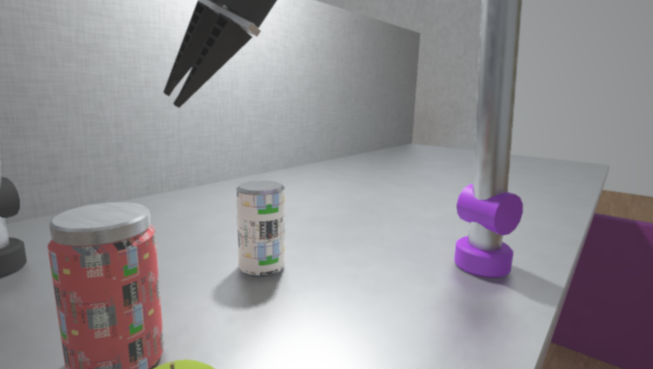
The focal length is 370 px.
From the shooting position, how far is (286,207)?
819 mm

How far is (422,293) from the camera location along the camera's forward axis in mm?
481

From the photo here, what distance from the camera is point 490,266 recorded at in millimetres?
519

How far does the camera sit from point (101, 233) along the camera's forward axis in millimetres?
279

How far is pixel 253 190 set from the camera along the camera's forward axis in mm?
478

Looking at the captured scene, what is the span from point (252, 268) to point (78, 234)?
25.4 cm

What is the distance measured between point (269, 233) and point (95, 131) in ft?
1.697

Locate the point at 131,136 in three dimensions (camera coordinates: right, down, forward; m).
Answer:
(-0.438, -0.108, 0.819)

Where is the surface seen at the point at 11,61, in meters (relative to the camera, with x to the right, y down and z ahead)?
(-0.556, -0.218, 0.634)

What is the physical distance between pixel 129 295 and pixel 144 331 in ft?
0.132

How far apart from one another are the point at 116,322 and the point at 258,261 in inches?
8.47

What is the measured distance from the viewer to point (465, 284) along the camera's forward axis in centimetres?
50.7

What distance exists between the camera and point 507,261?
52.2 cm

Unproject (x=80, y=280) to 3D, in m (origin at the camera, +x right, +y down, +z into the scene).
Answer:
(-0.188, 0.073, 0.280)

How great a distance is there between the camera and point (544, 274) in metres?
0.542

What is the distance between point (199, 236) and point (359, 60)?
1.062 metres

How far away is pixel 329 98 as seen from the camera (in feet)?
4.437
